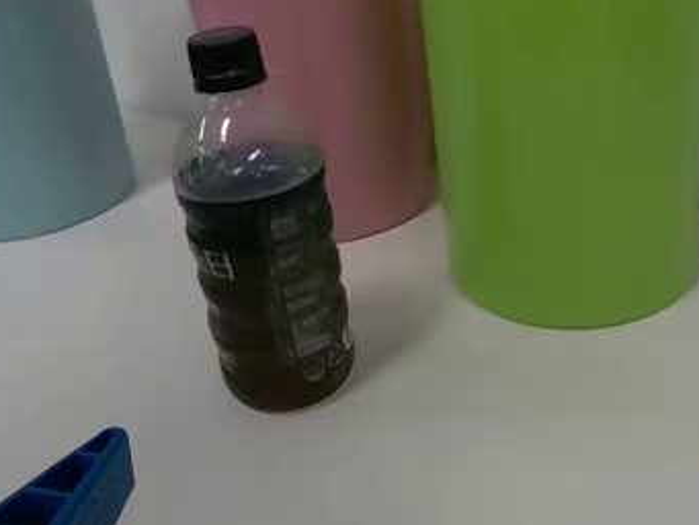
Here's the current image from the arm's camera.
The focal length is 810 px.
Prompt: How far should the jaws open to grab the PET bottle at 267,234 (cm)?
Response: 6.6 cm

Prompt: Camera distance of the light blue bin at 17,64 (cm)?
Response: 55.0 cm

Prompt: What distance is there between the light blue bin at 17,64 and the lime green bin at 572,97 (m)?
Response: 0.393 m

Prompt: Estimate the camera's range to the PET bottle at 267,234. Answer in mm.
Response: 353 mm

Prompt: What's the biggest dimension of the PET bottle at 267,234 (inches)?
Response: 7.2 in

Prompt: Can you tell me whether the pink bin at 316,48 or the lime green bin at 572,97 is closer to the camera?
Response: the lime green bin

